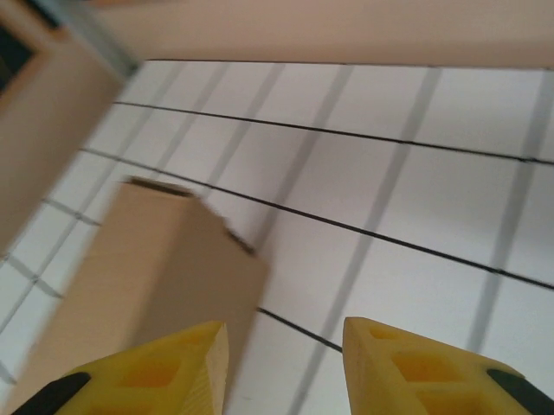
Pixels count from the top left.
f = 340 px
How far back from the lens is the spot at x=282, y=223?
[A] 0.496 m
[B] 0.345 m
B
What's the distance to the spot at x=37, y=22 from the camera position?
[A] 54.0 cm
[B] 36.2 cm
A
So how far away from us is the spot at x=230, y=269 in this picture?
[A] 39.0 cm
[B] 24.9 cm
B
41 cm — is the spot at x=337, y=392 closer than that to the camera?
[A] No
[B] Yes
B
